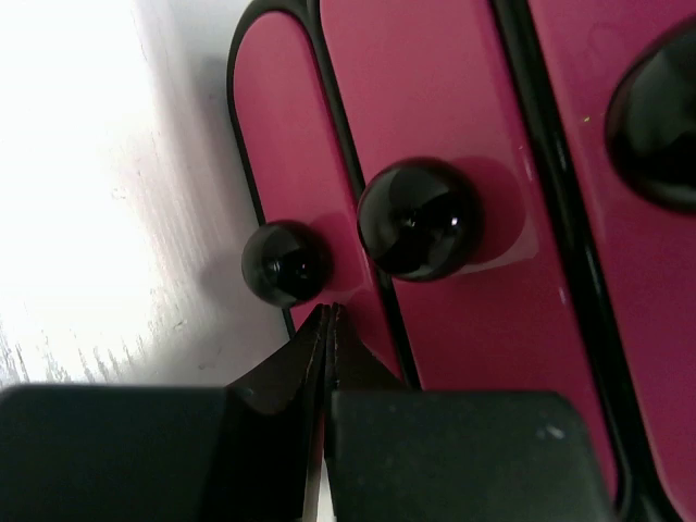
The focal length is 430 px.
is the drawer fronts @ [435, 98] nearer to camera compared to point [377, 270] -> Yes.
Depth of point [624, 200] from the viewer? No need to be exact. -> 0.08 meters.
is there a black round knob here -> Yes.
